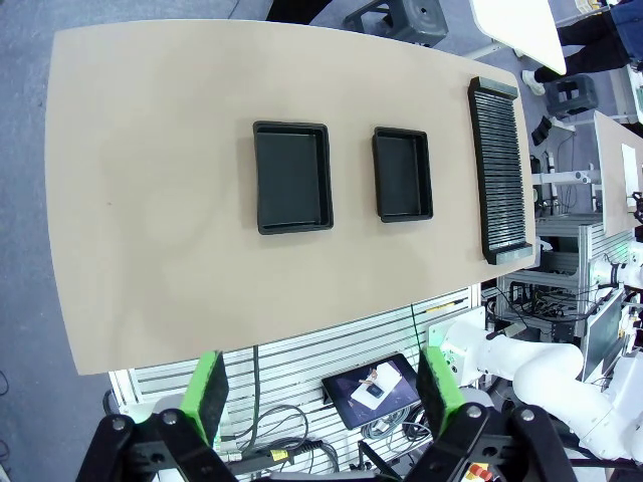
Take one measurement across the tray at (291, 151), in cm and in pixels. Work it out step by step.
True span: about 12.8 cm
Opposite edges: (257, 178), (329, 175)
Span in pixels = sqrt((329 - 257)^2 + (178 - 175)^2) = 72 px
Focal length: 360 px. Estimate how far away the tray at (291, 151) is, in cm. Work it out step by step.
Depth = focal length * true span / span in pixels = 360 * 12.8 / 72 = 64.0 cm
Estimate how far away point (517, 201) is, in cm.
90.1
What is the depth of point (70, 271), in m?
0.479
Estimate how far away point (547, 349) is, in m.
0.755
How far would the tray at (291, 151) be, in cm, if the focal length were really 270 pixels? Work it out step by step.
Depth = focal length * true span / span in pixels = 270 * 12.8 / 72 = 48.0 cm
